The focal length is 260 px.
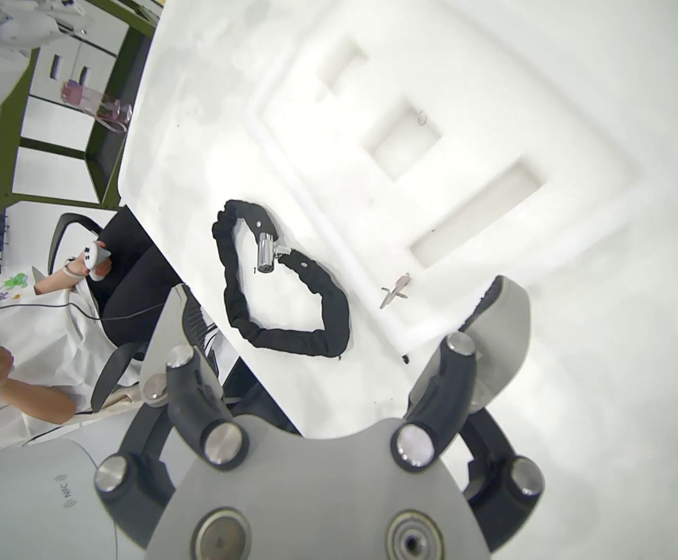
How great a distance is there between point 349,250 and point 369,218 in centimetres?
4.0

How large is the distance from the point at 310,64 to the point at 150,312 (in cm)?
65.8

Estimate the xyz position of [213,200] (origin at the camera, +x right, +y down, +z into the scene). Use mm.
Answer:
(-174, -106, 379)

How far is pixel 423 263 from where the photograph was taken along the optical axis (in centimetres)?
20.1

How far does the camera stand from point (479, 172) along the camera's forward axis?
6.82 inches

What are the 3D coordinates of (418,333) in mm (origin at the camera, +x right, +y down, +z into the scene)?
(81, 56, 226)

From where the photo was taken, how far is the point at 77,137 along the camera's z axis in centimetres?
182.4

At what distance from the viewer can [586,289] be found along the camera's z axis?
168 mm

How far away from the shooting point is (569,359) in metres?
0.18

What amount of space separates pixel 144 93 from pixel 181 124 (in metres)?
0.17

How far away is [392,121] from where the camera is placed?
20.2 cm

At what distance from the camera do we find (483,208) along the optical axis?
0.17 meters

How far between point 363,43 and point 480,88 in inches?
4.43

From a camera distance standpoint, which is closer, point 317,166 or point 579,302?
point 579,302

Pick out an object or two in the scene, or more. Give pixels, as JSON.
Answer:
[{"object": "key", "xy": [395, 289]}]

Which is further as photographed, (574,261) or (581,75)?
(574,261)

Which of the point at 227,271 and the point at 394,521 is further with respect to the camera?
the point at 227,271

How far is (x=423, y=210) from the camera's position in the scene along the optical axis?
0.20 m
